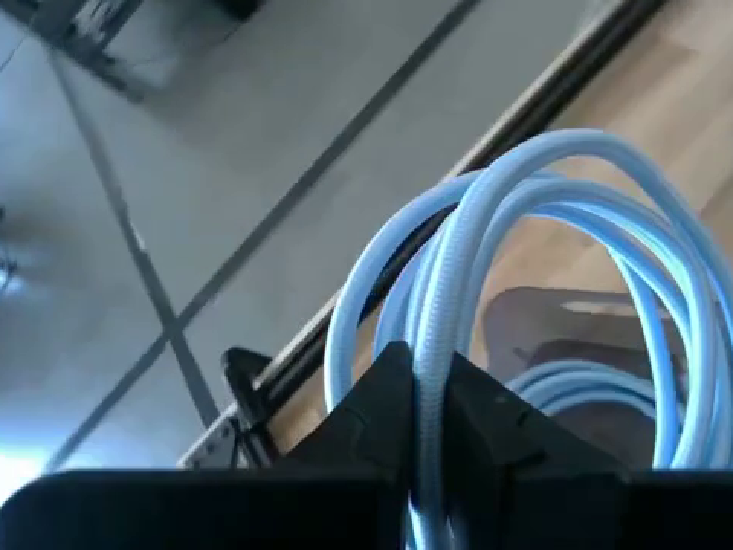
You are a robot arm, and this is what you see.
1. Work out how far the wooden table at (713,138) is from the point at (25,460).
2.59 metres
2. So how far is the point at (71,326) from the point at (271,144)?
1.26 metres
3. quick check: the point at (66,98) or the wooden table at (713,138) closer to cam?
the wooden table at (713,138)
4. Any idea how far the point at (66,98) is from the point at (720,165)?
3.68 metres
